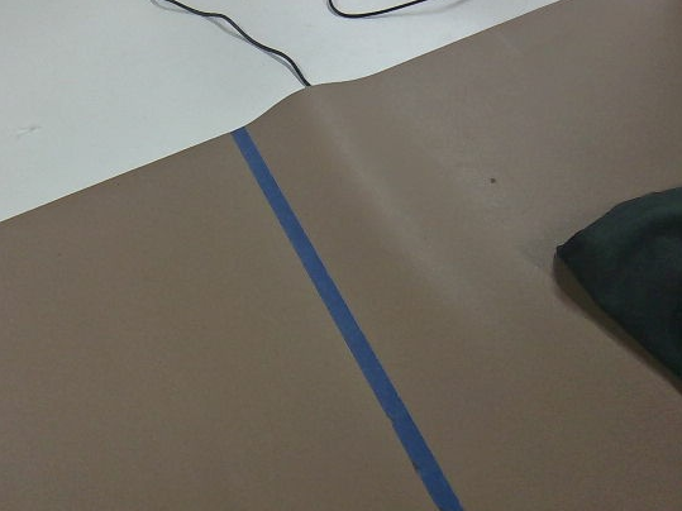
Which of these two is further from the camera: the surface at (530, 63), the surface at (51, 439)? -> the surface at (530, 63)
What's the straight distance from the surface at (453, 70) over to the surface at (386, 314)? Measure in millimeters. A rough figure will do. Write numbers in words. -> one hundred ninety millimetres
Which one is closer up, the surface at (200, 350) or the surface at (199, 94)? -> the surface at (200, 350)
Compare the surface at (453, 70) with the surface at (308, 18): which one is closer to the camera? -> the surface at (453, 70)
Kindly provide the distance between the surface at (200, 350) and the surface at (530, 63). Measure in millimeters. A rough figure will do. Write numbers in words. -> two hundred eighty-eight millimetres
Is the surface at (386, 314) more distant from the camera than 750 millimetres? (yes/no) -> no
dist the surface at (51, 439) to the surface at (308, 18)? Measure in millimeters. A rough figure will do. Write numbers in words. -> four hundred seventy-five millimetres
